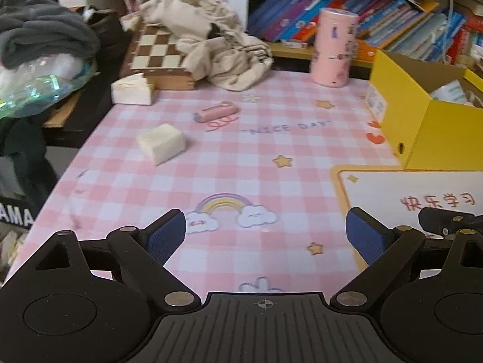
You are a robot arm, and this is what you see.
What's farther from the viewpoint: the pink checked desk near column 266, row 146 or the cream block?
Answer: pink checked desk
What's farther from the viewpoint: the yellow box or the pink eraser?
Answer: pink eraser
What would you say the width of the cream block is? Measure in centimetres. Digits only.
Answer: 5.8
